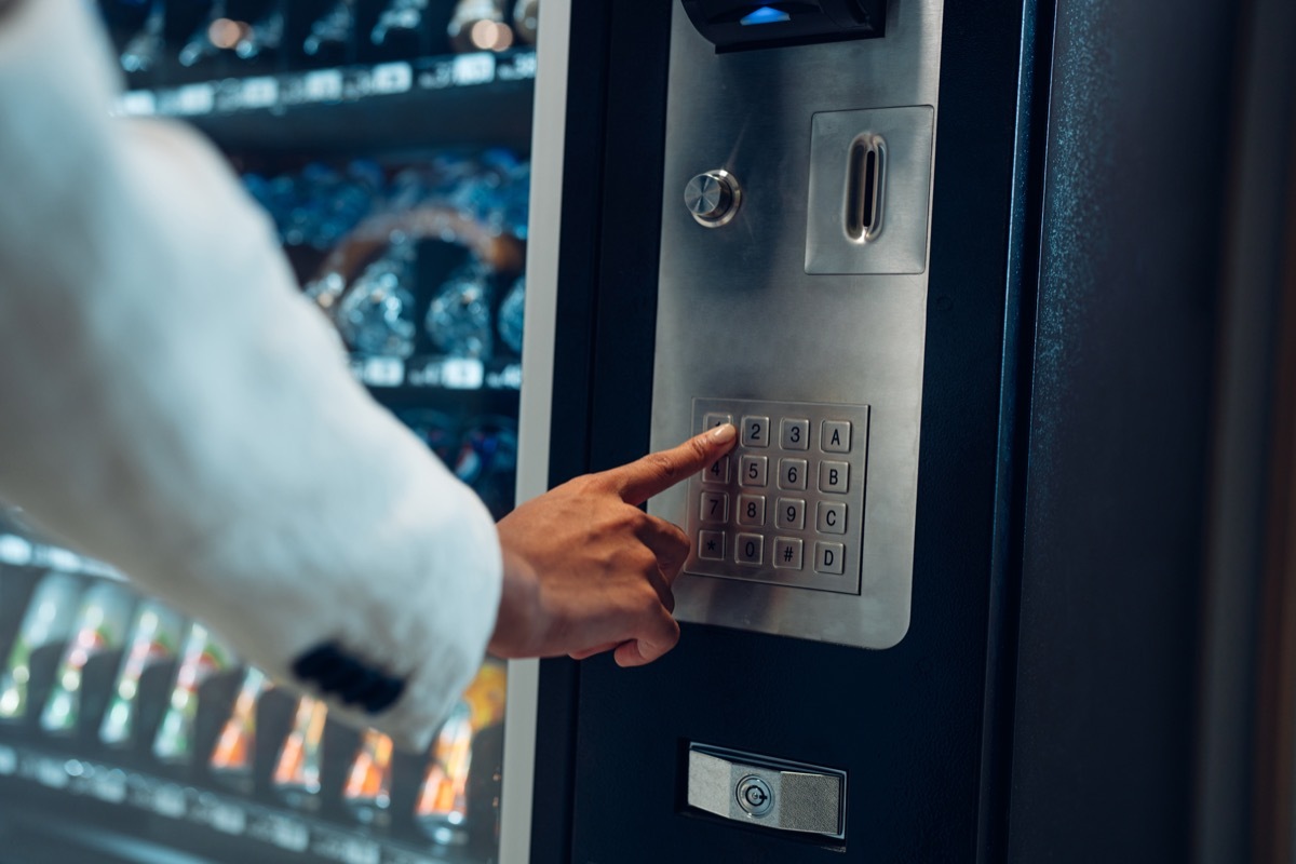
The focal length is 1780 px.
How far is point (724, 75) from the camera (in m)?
1.020
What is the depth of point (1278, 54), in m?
1.060
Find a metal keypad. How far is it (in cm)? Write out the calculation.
Position in the image: (783, 495)
Edge pixels: (765, 580), (801, 404)
Size in the image = √((801 − 765)² + (580 − 404)²) = 180 px
Actual size ≈ 10.1 cm
Distance from the camera = focal length × actual size ÷ size in the image = 1780 × 10.1 ÷ 180 = 99.9 cm
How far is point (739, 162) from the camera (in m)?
1.018
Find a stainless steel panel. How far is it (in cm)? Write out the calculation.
Position in the image: (890, 197)
Edge pixels: (856, 272), (883, 108)
Size in the image = √((883 − 856)² + (272 − 108)²) = 166 px
Actual size ≈ 9.2 cm
Distance from the camera = focal length × actual size ÷ size in the image = 1780 × 9.2 ÷ 166 = 98.7 cm
